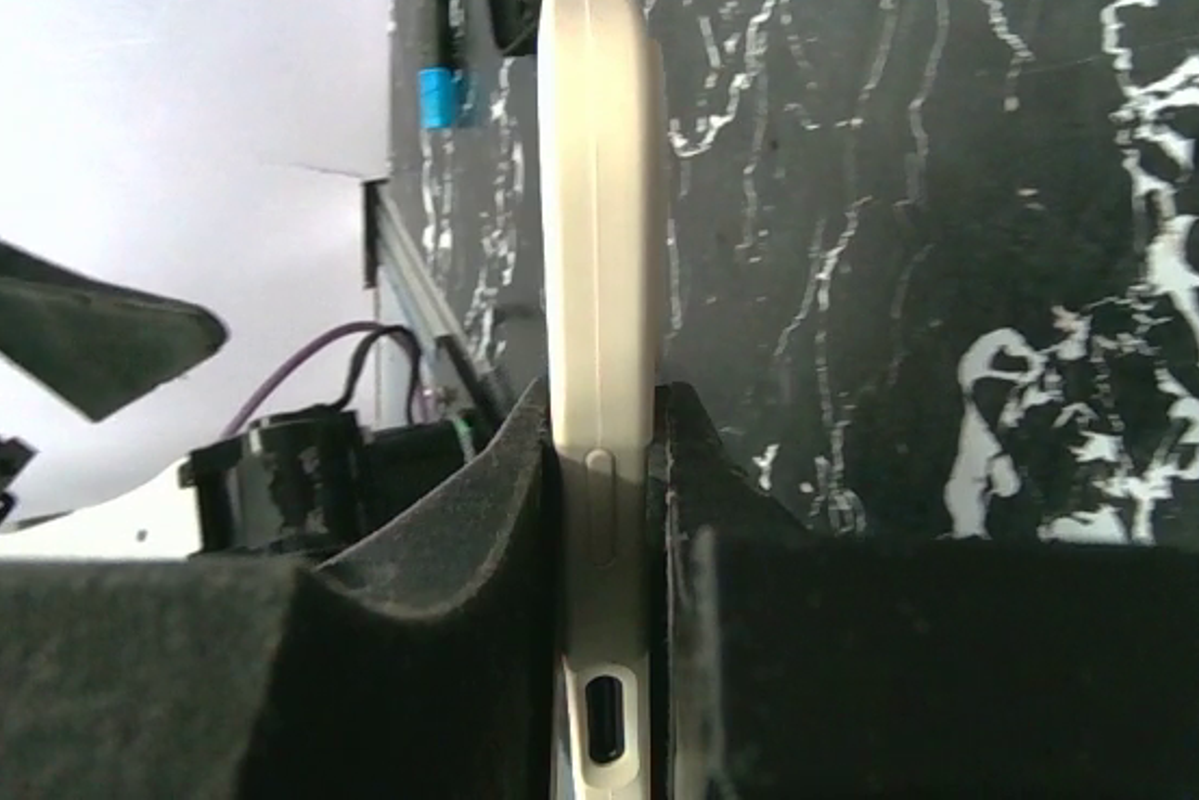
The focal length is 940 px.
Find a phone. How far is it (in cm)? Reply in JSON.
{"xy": [597, 53], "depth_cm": 9.5}
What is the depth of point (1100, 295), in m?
0.171
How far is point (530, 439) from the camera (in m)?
0.113
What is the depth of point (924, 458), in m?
0.217
